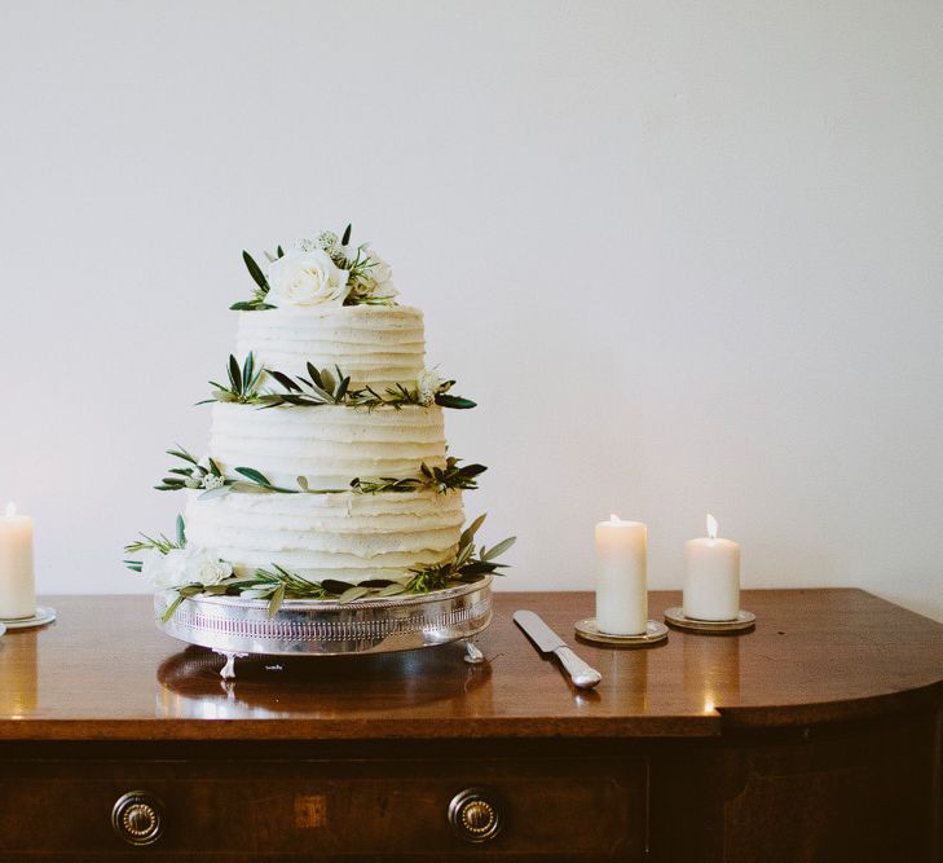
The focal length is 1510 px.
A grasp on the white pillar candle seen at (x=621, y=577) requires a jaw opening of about six centimetres.
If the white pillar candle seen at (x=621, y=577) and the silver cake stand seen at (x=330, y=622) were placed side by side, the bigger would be the silver cake stand.
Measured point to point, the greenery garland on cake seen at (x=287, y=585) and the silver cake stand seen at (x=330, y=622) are six centimetres apart.
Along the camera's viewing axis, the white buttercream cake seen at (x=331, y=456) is one hundred sixty-one centimetres out.
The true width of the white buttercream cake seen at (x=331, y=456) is thirty centimetres.
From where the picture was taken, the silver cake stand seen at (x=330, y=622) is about one hundred fifty-nine centimetres away.
